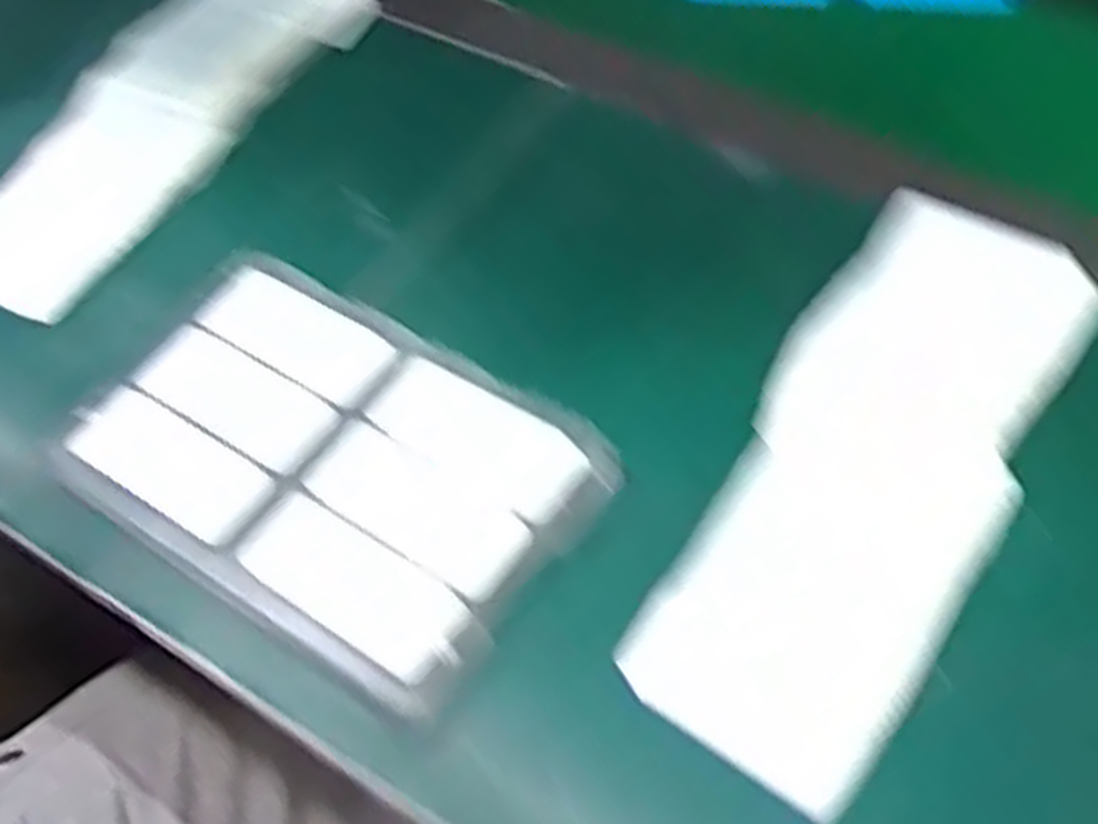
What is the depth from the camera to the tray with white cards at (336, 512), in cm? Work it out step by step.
Edge pixels: (151, 345), (521, 592)
Actual size parallel to the image plane ≈ 18.3 cm
Size in pixels = sqrt((521 - 151)^2 + (592 - 345)^2) = 445 px
Focal length ≈ 1150 px
Depth = focal length * actual size / size in pixels = 1150 * 18.3 / 445 = 47.3 cm
